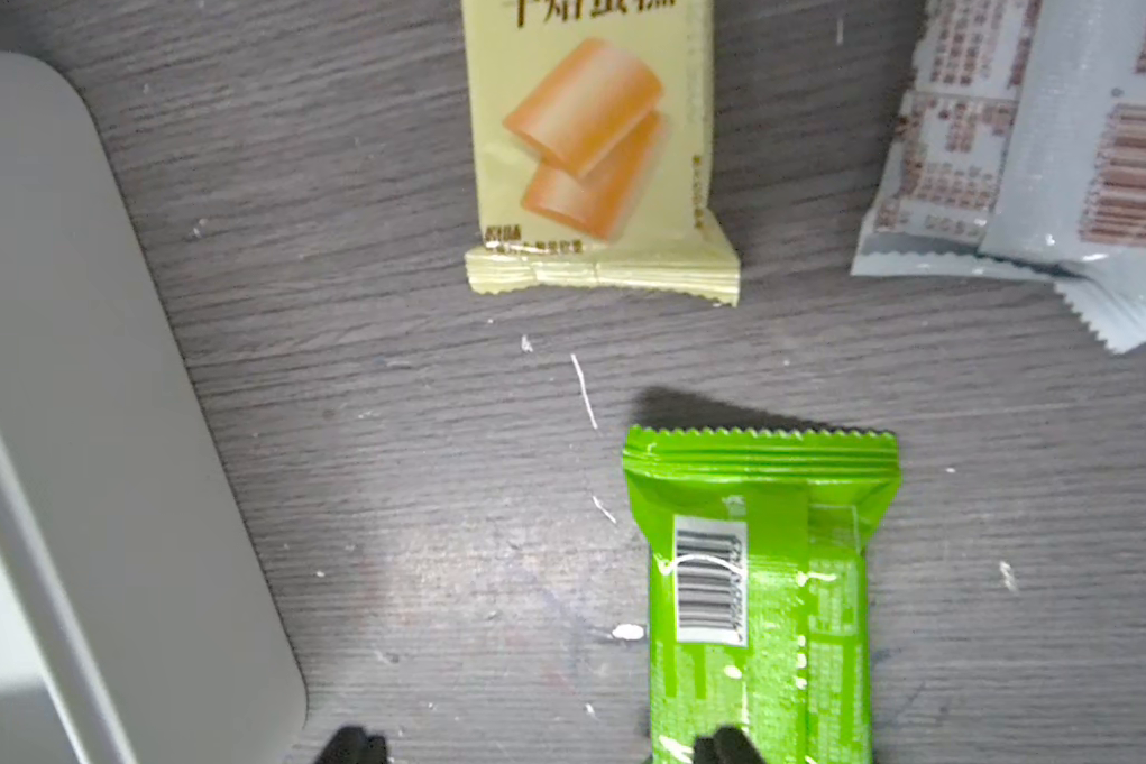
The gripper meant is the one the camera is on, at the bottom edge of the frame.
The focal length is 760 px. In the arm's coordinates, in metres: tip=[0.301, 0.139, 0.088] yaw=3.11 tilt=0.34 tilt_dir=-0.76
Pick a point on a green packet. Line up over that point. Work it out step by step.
Green packet: pixel (760, 511)
Going straight down, the gripper lands at: (651, 509)
Offset right in the image ≈ 0.023 m
Offset up in the image ≈ 0.003 m
Image right, in the arm's axes = (cos(yaw), sin(yaw)) = (cos(3.11), sin(3.11)) = (-1.000, 0.032)
Image up, in the arm's axes = (-sin(yaw), cos(yaw)) = (-0.032, -1.000)
Move = offset right × image right + offset up × image up = 0.023 × (-1.000, 0.032) + 0.003 × (-0.032, -1.000) = (-0.023, -0.002) m
Target = tip + move = (0.301, 0.139) + (-0.023, -0.002) = (0.278, 0.137) m
Distance to move = √((-0.023)² + (-0.002)²) = 0.023 m
Lined up before moving (within 0.02 m)? 0.023 ≥ 0.02, so no
